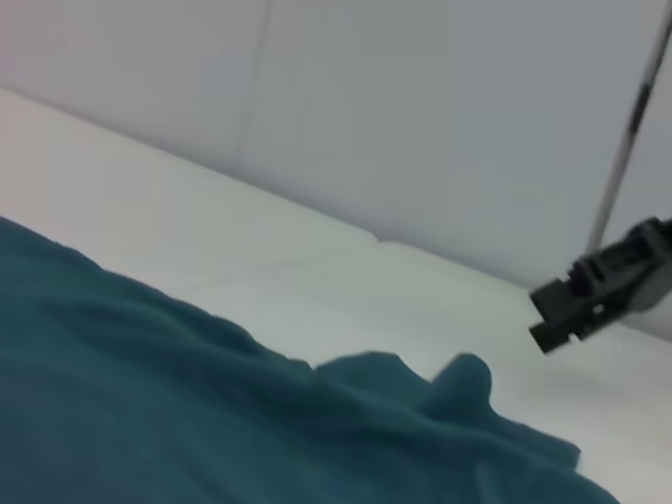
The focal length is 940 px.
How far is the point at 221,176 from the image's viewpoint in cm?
100.1

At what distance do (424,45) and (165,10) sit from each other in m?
0.306

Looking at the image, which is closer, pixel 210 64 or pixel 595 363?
pixel 595 363

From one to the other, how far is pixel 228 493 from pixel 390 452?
96 millimetres

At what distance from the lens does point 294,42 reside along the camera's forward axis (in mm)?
956

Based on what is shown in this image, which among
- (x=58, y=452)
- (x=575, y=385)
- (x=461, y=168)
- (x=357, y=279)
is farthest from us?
(x=461, y=168)

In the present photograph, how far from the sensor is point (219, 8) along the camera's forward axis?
0.990m

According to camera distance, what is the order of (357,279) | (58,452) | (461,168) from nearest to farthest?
(58,452) → (357,279) → (461,168)

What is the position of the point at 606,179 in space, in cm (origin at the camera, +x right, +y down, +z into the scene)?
(23.7, -6.4, 83.0)

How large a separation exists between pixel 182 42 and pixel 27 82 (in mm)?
229

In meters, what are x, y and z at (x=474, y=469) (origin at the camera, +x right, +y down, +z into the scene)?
(0.068, 0.107, 0.469)

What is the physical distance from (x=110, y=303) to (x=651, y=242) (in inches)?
13.10

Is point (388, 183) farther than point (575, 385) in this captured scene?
Yes

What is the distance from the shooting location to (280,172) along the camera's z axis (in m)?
0.991

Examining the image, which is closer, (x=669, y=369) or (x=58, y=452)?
(x=58, y=452)

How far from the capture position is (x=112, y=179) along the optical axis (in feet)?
2.882

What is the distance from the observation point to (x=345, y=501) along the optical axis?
42.9 cm

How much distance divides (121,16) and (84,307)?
0.582m

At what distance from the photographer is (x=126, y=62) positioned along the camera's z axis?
41.70 inches

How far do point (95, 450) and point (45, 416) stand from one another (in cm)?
3.4

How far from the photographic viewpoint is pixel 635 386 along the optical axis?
68.3 cm

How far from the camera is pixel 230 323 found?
56.9cm

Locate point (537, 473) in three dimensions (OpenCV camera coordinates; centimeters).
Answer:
(9.9, 10.9, 46.8)
